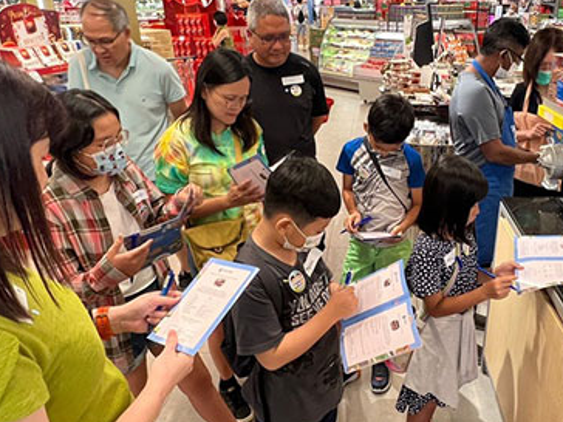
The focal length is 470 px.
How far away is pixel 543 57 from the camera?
117 inches

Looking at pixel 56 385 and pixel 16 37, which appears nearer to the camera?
pixel 56 385

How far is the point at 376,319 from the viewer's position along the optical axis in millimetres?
1432

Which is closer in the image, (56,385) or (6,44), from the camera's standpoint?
(56,385)

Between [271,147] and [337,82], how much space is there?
25.9 ft

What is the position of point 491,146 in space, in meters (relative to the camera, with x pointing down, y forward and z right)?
(-0.34, 2.32, 1.10)

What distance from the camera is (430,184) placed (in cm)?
167

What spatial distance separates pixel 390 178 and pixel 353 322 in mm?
963

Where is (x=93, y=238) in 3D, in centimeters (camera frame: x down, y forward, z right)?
(8, 173, -61)

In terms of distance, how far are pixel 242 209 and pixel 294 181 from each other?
0.82 meters

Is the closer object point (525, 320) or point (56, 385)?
point (56, 385)

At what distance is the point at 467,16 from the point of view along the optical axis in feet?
23.8

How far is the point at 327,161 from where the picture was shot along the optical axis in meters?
5.98

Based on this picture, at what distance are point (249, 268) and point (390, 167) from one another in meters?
1.19

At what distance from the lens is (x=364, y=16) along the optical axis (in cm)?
977

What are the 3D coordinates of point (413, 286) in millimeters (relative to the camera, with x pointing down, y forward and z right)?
(271, 1671, 478)

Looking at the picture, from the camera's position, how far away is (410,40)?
6990 mm

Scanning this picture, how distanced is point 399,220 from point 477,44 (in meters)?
4.79

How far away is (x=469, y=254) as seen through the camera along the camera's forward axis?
68.1 inches

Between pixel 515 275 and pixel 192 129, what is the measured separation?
142cm

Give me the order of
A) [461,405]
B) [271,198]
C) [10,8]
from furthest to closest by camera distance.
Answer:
[10,8] > [461,405] > [271,198]

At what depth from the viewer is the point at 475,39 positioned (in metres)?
6.06

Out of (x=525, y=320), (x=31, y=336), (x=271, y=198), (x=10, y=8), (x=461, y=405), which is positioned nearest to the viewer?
(x=31, y=336)
